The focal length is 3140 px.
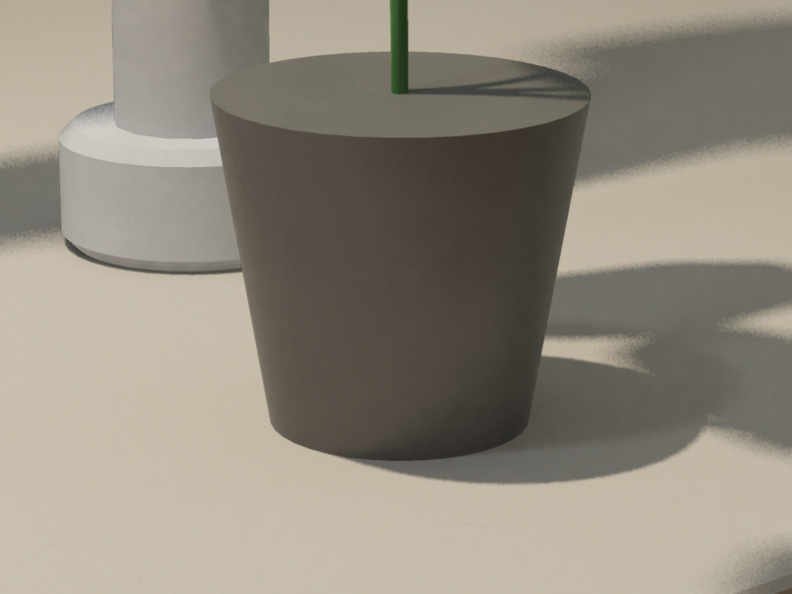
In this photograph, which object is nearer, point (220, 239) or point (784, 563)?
point (784, 563)

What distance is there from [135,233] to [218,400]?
0.115 m

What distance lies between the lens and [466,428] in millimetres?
727

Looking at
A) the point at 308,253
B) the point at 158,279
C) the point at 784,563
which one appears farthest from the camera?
the point at 158,279

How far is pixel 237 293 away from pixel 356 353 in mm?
144

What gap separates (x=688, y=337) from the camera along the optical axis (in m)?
0.817

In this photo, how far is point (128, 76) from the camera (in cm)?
87.9

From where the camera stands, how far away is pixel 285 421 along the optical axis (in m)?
0.738

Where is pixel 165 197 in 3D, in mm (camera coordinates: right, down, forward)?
(-63, -27, 865)

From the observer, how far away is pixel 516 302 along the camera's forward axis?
720mm

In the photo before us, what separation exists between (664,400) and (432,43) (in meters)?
0.416

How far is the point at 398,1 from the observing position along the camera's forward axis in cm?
72.4

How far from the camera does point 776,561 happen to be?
66.6cm

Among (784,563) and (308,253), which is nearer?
(784,563)

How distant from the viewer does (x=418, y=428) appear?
722mm

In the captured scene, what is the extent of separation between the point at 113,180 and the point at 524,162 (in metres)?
0.197

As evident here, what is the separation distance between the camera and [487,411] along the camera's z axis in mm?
728

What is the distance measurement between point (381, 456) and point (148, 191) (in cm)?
16.7

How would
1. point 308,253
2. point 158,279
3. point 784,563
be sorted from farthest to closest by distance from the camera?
point 158,279 > point 308,253 > point 784,563

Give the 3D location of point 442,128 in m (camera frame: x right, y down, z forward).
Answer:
(0.010, -0.037, 0.698)

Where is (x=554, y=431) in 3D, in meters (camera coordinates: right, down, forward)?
(0.038, 0.032, 0.746)

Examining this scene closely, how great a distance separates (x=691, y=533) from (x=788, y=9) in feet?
1.883
